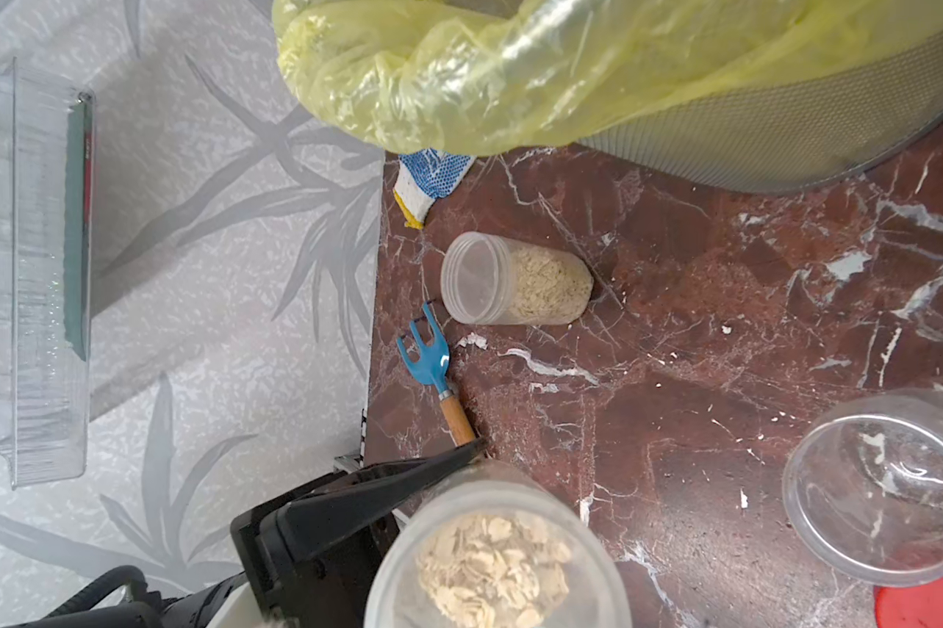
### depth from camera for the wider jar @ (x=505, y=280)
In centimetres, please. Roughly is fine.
I'd estimate 36 cm.

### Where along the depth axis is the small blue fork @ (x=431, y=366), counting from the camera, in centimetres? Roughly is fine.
About 58 cm.

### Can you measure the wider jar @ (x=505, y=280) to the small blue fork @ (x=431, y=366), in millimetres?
It comes to 240 mm.

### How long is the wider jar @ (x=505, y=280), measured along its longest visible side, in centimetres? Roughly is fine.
13 cm end to end.

